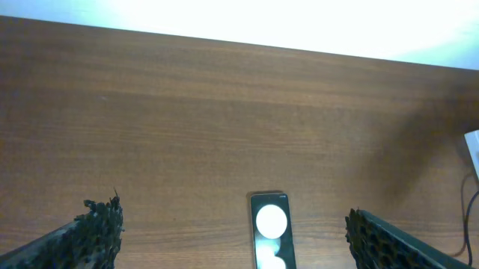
- Please give the horizontal and the vertical move that line up the jaws with the phone near (x=272, y=229). [centimetres] Tell me briefly.
- Approximately 5.6 centimeters to the right and 26.4 centimeters down.
- Quick check: fingertips to the phone near (x=272, y=229), along the approach axis, how far in centimetres? Tell me briefly.
- Close to 23.9 centimeters.
